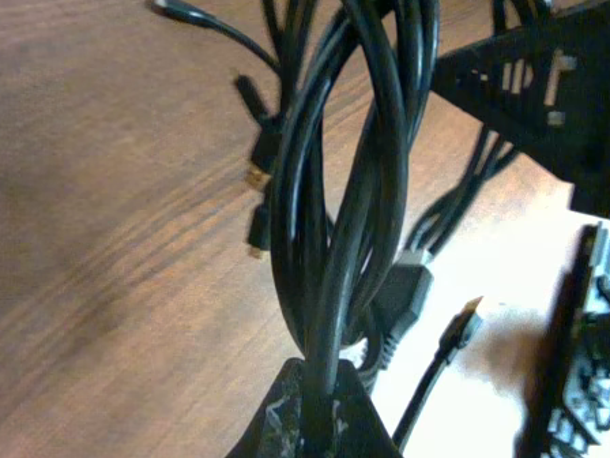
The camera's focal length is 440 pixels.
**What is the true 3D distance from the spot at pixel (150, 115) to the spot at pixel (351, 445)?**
28.8 cm.

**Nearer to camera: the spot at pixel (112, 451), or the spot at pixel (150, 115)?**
The spot at pixel (112, 451).

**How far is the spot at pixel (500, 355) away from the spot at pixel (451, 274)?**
9.0 cm.

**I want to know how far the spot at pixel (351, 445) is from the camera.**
6.1 cm.

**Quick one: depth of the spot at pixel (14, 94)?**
26.3 cm.

